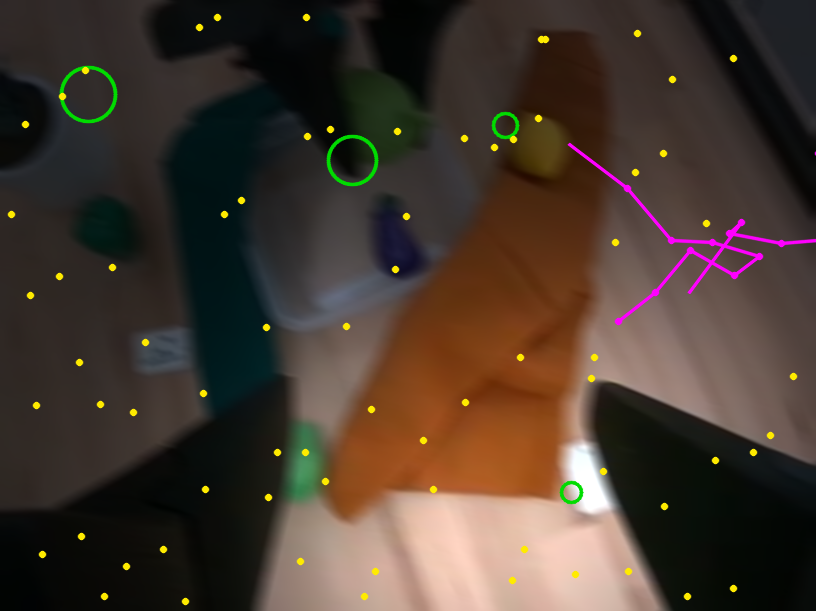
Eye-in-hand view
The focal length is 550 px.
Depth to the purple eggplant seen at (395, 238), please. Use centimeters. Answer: That's 43.3 cm.
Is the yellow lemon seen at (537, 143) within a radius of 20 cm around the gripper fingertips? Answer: nope
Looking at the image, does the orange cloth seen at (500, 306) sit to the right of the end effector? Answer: yep
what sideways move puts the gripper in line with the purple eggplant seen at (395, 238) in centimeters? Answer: Around 0.3 cm to the left.
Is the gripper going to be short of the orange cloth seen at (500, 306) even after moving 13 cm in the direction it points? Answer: yep
